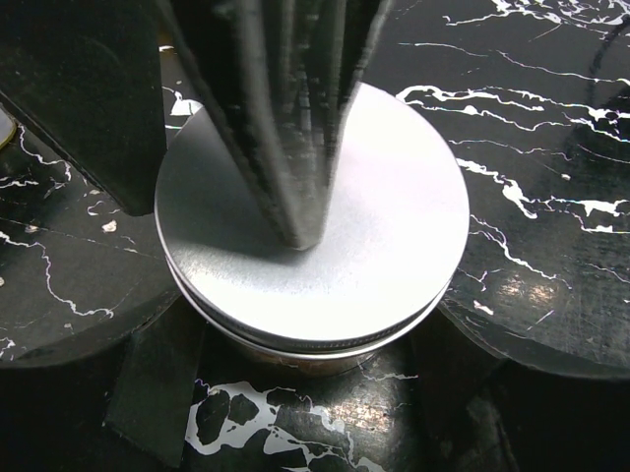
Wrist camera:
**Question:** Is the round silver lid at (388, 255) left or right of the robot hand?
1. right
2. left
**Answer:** 1

